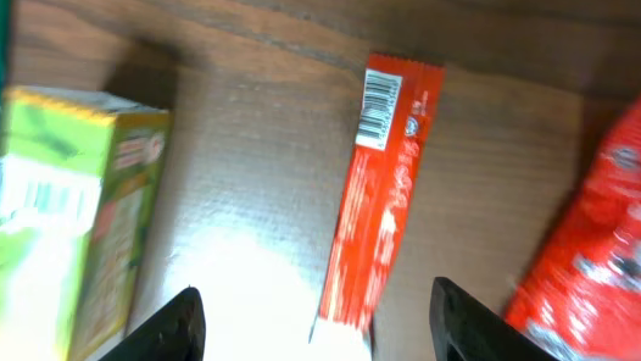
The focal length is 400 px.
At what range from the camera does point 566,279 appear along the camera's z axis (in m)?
0.17

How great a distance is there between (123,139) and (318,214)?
91 millimetres

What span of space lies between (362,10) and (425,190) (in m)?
0.09

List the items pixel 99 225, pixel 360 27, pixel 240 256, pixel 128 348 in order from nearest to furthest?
pixel 128 348, pixel 99 225, pixel 360 27, pixel 240 256

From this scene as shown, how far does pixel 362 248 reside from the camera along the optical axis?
0.18 m

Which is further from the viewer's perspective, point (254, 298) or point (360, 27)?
point (254, 298)

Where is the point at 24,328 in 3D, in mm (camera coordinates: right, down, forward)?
(-109, 55, 142)

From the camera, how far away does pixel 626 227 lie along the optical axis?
0.15m

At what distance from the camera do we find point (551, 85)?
174 millimetres

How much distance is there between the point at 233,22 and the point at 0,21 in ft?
0.36

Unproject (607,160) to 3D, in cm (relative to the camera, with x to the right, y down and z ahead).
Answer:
(10.7, -0.8, 15.0)

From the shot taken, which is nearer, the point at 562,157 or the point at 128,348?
the point at 128,348

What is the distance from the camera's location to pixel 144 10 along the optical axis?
0.577 feet

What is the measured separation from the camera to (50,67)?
182mm

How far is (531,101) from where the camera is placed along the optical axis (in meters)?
0.18

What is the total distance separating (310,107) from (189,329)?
0.400 ft

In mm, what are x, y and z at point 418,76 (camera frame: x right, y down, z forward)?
(42, -44, 169)

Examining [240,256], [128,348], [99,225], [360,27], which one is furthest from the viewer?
[240,256]

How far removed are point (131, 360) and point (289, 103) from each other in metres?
0.14

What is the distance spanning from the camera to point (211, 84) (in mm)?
181

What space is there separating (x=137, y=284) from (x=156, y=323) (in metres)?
0.14

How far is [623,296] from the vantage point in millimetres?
156

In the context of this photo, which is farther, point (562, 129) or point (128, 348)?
point (562, 129)
